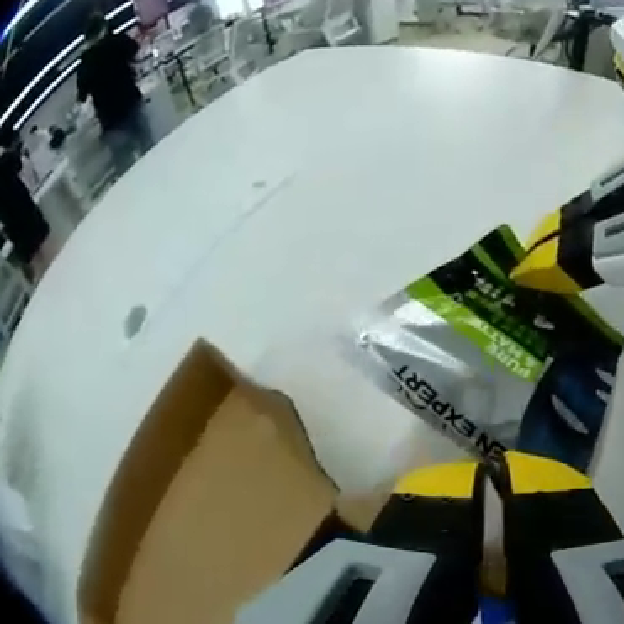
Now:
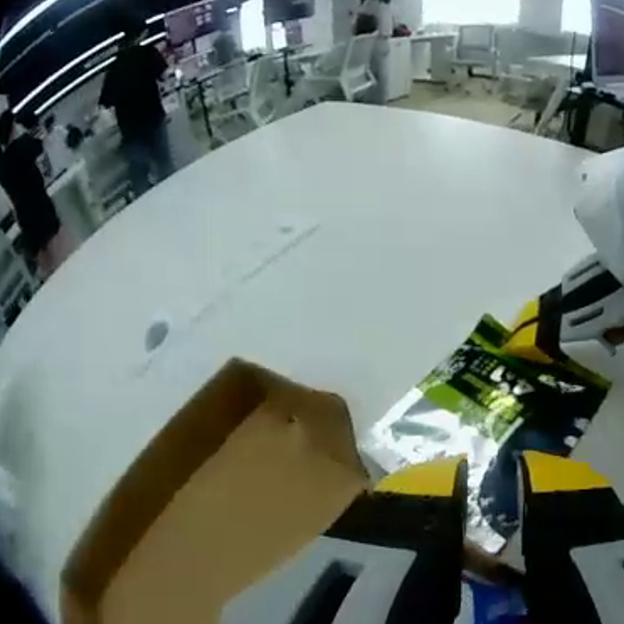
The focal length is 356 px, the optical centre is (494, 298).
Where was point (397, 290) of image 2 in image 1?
[381, 234]
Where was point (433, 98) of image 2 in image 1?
[421, 39]
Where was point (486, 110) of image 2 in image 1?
[478, 44]
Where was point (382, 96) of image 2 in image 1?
[368, 42]
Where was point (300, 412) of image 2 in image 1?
[261, 405]
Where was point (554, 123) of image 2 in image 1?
[550, 53]
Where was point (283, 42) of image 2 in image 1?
[260, 3]
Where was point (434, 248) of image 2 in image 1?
[422, 183]
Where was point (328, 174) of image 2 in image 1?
[306, 119]
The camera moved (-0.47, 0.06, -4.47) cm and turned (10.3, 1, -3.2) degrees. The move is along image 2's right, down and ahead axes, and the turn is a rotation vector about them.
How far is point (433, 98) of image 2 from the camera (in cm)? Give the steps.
Same point in image 1: (421, 39)
Lens distortion: too large to triangulate
Depth by eye: about 358.4 cm
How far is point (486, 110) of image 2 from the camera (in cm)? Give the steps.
Same point in image 1: (478, 44)
Lens distortion: too large to triangulate
Depth by eye: about 323.7 cm
